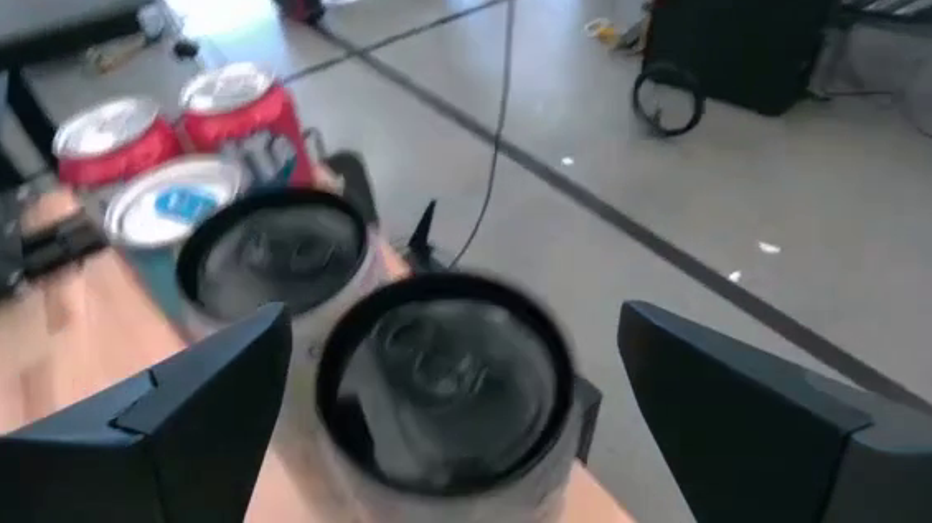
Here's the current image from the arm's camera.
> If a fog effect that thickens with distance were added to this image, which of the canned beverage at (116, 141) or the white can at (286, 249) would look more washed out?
The canned beverage.
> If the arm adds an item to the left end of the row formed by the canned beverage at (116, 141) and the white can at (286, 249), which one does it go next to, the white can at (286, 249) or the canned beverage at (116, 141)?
The canned beverage.
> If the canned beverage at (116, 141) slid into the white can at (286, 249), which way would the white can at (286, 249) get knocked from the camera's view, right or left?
Right.
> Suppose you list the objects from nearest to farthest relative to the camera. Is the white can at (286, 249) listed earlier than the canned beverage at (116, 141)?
Yes.
